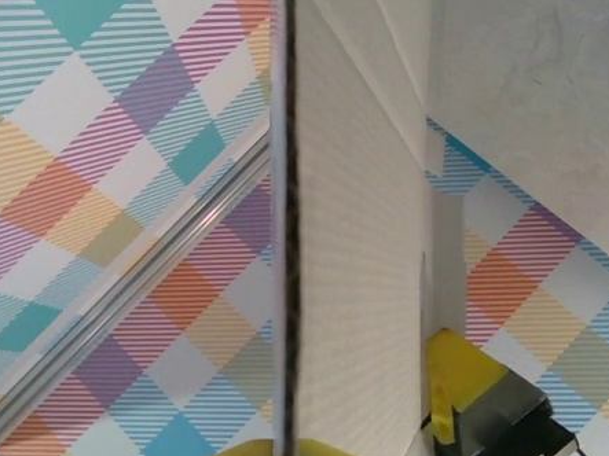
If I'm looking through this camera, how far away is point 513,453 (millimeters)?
about 307 mm
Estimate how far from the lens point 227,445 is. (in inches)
about 31.6 in
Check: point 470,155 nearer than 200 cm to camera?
yes
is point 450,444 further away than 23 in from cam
no
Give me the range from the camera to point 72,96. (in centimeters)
about 52.4 cm
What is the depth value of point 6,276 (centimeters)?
about 62.4 cm
